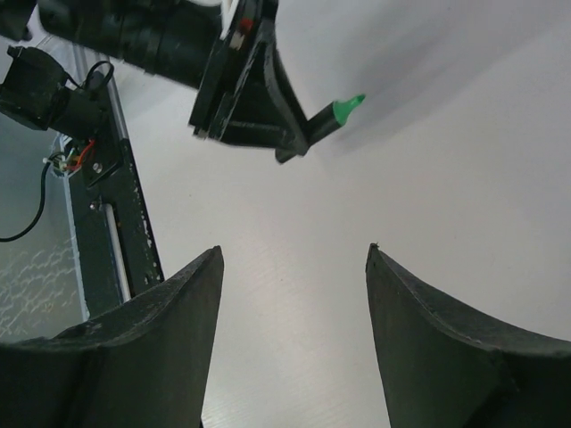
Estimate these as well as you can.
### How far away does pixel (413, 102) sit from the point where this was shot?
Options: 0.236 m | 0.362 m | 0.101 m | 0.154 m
0.362 m

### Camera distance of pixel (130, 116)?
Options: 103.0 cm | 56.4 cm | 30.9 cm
56.4 cm

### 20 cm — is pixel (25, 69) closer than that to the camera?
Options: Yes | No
No

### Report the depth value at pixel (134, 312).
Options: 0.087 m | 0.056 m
0.087 m

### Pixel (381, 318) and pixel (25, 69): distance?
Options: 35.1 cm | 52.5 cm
52.5 cm

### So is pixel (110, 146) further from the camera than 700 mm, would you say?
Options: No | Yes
No

